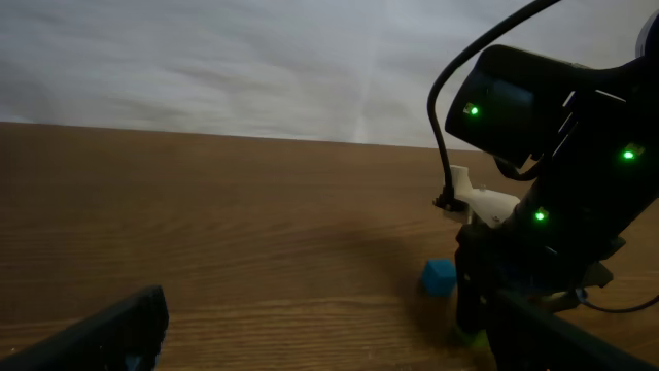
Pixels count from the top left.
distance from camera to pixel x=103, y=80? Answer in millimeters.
~523 mm.
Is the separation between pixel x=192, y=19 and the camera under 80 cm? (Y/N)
Y.
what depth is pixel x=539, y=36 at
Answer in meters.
~0.646 m.
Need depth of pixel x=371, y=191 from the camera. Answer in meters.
~0.522 m.
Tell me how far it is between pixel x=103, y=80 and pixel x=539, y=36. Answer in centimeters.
~78.9 cm.
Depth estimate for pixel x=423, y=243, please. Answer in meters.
~0.428 m.
